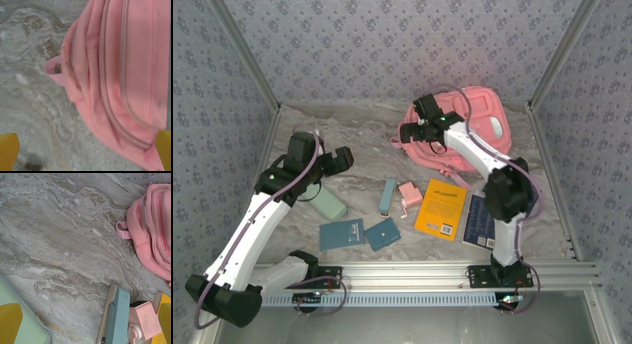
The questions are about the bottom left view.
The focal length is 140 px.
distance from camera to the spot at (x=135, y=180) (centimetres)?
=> 54.8
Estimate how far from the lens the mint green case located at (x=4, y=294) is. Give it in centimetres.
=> 25.0
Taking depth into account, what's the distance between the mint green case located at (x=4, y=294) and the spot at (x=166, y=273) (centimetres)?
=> 43.4
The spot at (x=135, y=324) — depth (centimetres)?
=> 33.0
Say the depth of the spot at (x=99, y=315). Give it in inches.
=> 13.6
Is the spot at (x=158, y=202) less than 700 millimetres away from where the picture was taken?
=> Yes.
